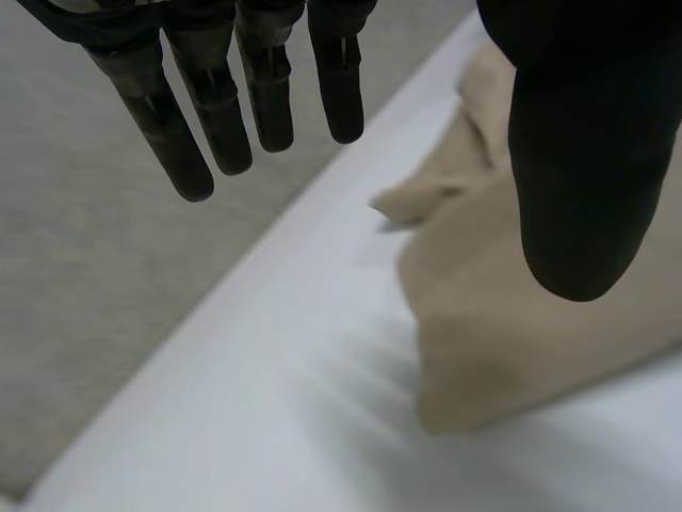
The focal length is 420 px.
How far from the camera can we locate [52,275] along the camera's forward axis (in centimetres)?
57.7

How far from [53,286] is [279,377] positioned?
0.42m

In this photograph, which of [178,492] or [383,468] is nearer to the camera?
[383,468]

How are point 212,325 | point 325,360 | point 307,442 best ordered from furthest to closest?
point 212,325 > point 325,360 > point 307,442

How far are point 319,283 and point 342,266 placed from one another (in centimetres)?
3.1

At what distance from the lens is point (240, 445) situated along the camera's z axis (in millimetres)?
324

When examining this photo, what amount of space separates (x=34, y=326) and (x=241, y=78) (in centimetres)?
47.8

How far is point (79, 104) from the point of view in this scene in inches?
22.55

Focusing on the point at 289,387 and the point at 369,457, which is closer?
the point at 369,457

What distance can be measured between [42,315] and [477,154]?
601mm

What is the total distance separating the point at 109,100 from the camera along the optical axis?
23.23 inches

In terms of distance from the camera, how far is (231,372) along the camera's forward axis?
42.1 cm

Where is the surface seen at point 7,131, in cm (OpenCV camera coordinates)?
(-43.4, -16.6, 53.8)

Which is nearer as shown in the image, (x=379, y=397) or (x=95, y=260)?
(x=379, y=397)

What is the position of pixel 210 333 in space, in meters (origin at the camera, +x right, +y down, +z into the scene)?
(-0.174, 0.097, 0.552)

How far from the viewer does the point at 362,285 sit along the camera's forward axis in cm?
37.6

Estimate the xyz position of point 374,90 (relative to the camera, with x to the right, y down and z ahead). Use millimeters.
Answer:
(62, -326, 802)

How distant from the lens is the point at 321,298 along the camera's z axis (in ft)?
1.34

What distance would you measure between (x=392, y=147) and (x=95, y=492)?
54.1 centimetres

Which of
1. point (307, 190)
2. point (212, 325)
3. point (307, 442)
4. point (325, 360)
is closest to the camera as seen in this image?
point (307, 442)

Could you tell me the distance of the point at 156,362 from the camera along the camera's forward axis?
615mm

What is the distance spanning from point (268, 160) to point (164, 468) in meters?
0.49

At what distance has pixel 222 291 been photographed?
0.65m
